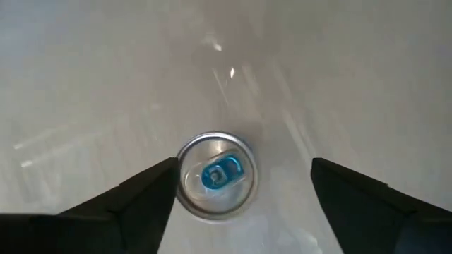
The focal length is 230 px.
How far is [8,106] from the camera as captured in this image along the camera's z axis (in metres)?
0.291

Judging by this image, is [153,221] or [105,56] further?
[105,56]

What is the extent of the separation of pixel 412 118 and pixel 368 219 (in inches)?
9.42

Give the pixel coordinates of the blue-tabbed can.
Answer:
[217, 175]

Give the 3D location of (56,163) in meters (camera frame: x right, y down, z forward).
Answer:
(-0.215, 0.044, 0.284)

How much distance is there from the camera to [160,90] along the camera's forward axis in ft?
0.894

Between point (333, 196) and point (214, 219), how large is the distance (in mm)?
201

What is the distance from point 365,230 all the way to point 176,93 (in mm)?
237

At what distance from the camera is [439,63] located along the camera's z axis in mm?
244

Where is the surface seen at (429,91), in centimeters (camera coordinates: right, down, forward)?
(21.8, -4.1, 24.5)

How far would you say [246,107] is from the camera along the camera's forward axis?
26.3cm

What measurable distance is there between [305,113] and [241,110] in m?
0.072

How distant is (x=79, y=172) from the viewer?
281mm

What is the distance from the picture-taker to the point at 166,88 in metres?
0.272

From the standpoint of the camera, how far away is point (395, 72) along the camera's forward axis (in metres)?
0.248

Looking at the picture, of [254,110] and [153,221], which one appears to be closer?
[153,221]

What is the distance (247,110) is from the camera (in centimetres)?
26.3

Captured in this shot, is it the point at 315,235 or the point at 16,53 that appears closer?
the point at 315,235
